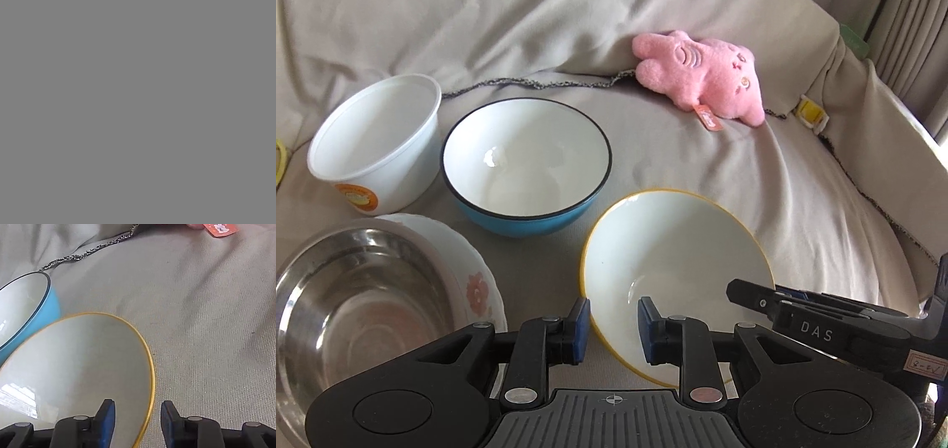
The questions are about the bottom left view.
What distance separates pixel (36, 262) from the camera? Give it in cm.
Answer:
Approx. 49.4 cm.
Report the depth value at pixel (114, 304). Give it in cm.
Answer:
Approx. 32.6 cm.
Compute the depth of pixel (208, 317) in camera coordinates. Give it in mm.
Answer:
Approx. 256 mm.
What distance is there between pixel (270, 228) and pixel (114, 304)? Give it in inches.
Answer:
Approx. 9.6 in.
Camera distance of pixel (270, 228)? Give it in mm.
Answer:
Approx. 321 mm.
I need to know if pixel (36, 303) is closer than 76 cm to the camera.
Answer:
Yes.
